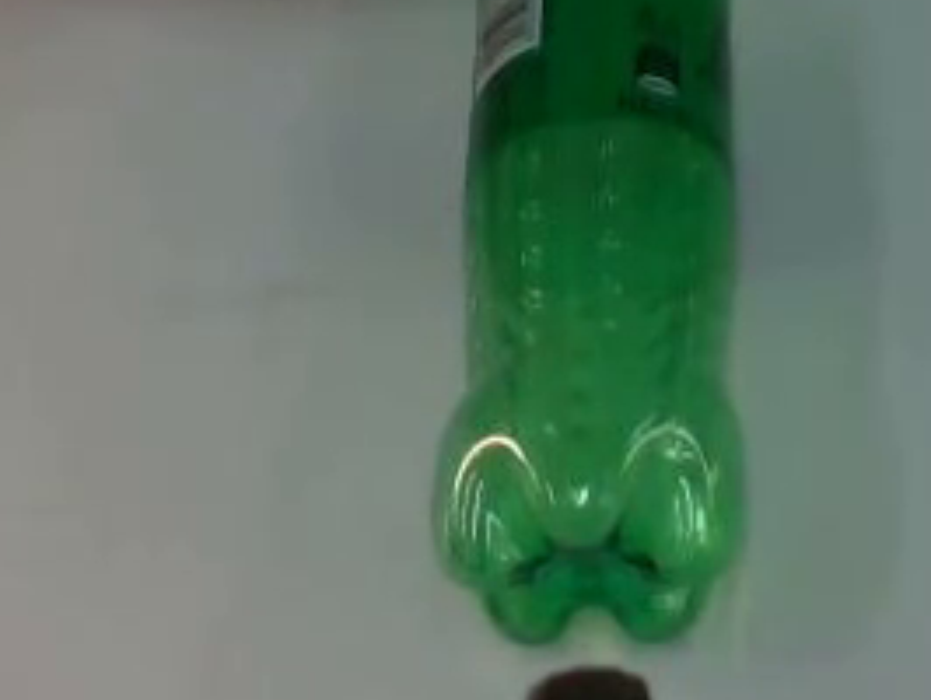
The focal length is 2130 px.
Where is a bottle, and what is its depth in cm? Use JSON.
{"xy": [589, 467], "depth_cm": 40.7}
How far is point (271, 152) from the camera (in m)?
0.528
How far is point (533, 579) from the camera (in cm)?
42.0
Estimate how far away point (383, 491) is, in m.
0.464
